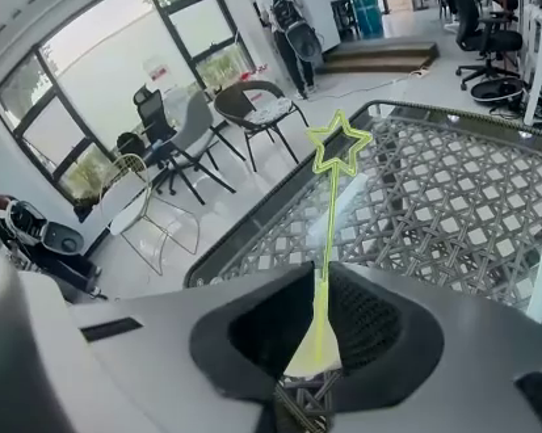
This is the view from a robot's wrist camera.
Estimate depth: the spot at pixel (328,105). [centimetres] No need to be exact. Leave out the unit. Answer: 180
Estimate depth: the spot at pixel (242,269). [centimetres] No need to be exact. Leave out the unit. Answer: 36
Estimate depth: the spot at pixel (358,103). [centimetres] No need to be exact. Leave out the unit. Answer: 157
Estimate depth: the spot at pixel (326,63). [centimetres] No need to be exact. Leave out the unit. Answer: 239
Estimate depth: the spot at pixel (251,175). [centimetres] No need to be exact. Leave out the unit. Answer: 171
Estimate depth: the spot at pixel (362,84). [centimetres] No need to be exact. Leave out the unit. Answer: 172
